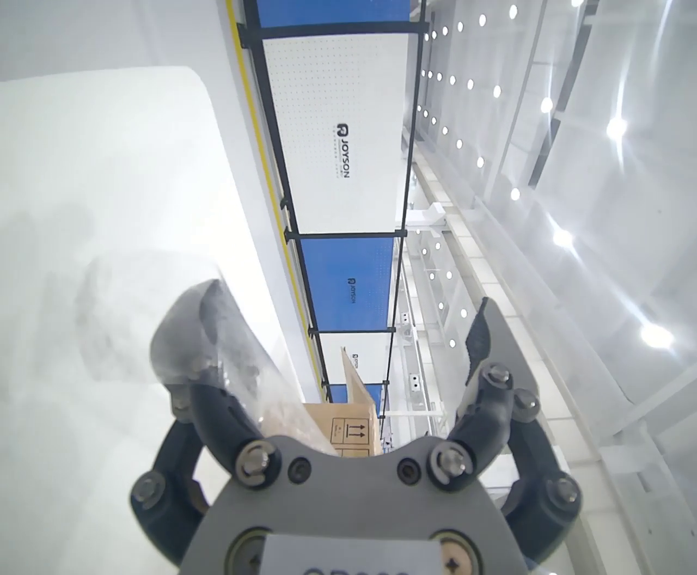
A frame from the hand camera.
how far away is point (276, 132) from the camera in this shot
193 cm.
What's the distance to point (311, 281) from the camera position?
294 cm.
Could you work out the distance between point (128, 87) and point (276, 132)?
211 cm.
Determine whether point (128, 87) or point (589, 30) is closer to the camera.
Point (128, 87).
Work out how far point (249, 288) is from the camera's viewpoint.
34 cm.
